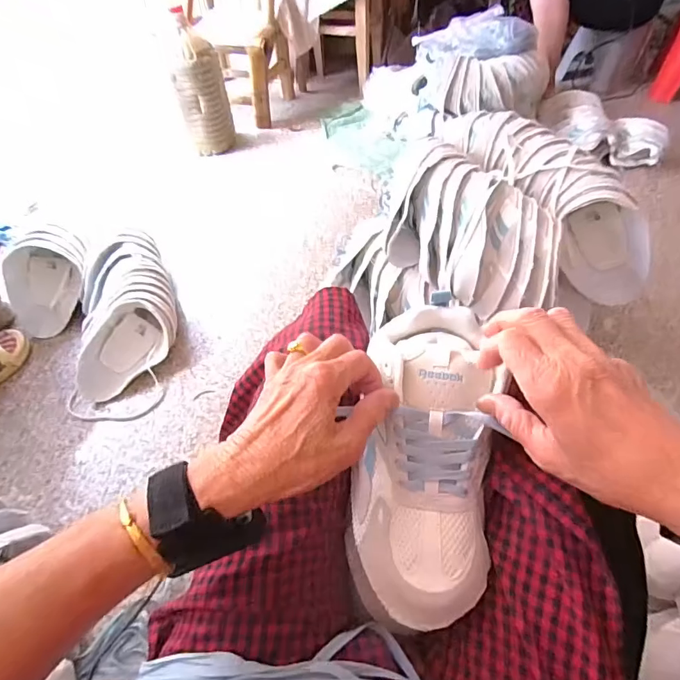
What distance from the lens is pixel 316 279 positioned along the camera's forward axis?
3.601 ft

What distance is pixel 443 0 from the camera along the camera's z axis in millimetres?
1866

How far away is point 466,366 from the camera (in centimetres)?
34.0

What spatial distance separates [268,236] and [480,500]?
40.54 inches

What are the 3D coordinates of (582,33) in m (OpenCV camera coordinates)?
(0.891, -1.129, 1.581)

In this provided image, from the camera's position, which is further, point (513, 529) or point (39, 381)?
point (39, 381)

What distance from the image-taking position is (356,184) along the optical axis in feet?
4.394

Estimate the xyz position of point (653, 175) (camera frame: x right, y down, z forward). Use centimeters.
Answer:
(96.3, -50.6, 132.4)

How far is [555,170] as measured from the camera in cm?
74.7

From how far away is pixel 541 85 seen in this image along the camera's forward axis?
1.315 meters

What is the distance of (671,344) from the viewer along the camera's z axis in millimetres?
918

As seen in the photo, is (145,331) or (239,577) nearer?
(239,577)

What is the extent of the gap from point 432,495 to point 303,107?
5.672 feet

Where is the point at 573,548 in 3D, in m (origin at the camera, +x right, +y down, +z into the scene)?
(0.163, 0.145, 0.302)

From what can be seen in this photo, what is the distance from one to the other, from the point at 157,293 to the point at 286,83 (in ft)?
3.837

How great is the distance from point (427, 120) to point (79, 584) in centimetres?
140.6

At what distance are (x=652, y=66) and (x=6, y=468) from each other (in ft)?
8.023

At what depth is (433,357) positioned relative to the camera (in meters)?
0.344

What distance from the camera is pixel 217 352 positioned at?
96.8 cm

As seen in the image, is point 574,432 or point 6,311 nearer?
point 574,432

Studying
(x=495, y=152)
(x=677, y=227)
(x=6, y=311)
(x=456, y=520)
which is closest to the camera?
(x=456, y=520)

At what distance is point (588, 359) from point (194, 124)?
58.03 inches

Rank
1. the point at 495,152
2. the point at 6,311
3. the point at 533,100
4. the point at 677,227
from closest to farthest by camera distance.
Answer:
1. the point at 495,152
2. the point at 6,311
3. the point at 677,227
4. the point at 533,100
